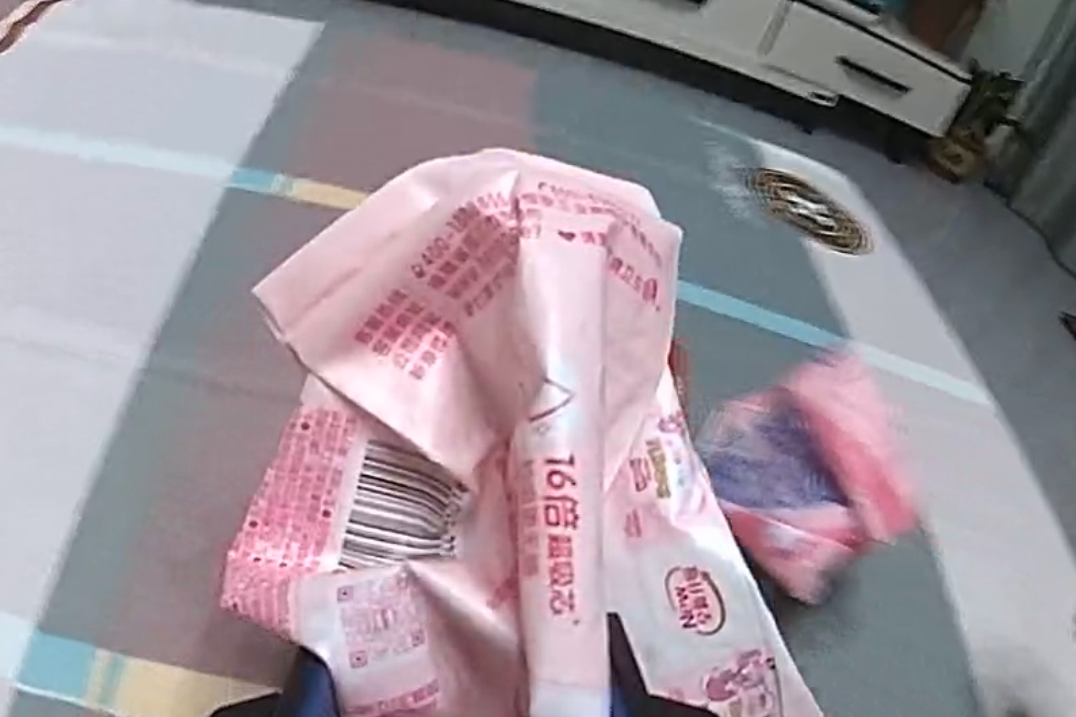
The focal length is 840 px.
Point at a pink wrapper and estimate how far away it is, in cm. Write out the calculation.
Position in the image: (482, 480)
Endpoints: (254, 620), (710, 486)
Apparent span = √((710 - 254)² + (620 - 486)²) = 475 px
Physical span ≈ 7.1 cm
Distance = focal length · physical span / apparent span = 840 · 7.1 / 475 = 12.6 cm
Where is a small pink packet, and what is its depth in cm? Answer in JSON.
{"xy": [799, 456], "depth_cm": 21.4}
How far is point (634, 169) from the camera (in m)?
0.40
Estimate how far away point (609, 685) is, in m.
0.10
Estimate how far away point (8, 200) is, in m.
0.26
